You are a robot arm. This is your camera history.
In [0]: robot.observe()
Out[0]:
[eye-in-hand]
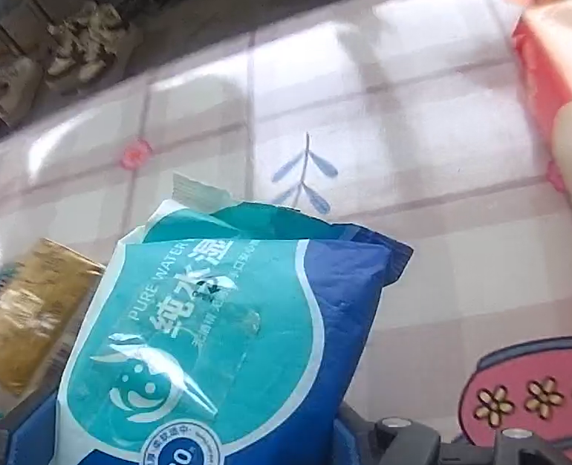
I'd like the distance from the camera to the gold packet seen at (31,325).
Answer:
approx. 0.220 m
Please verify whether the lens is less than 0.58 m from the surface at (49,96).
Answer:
nope
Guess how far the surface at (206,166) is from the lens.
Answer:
approx. 0.308 m
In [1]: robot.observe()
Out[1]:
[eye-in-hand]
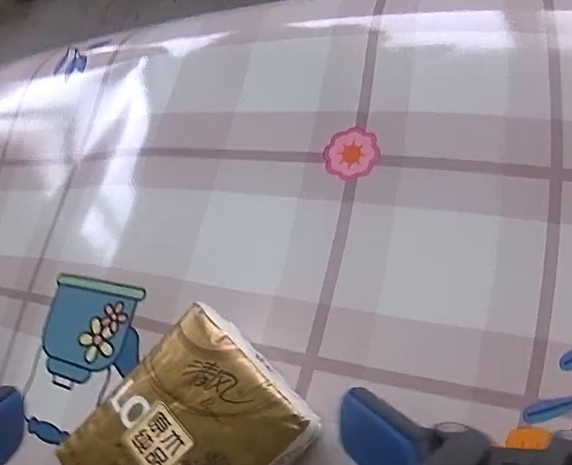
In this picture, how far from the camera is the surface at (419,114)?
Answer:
approx. 0.215 m
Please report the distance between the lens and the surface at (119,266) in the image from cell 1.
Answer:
approx. 0.241 m
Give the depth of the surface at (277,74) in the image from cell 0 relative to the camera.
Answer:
approx. 0.336 m
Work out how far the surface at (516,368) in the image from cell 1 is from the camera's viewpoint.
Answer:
approx. 0.165 m
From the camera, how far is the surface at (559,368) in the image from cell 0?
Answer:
approx. 0.182 m
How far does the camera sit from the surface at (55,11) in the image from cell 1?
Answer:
approx. 1.221 m
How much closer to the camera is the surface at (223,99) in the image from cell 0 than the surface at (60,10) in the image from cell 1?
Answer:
0.873 m
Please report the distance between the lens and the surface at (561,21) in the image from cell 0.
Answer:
approx. 0.213 m
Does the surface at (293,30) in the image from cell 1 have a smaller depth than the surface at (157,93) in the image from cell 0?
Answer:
yep
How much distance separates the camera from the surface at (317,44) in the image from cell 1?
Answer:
approx. 0.249 m
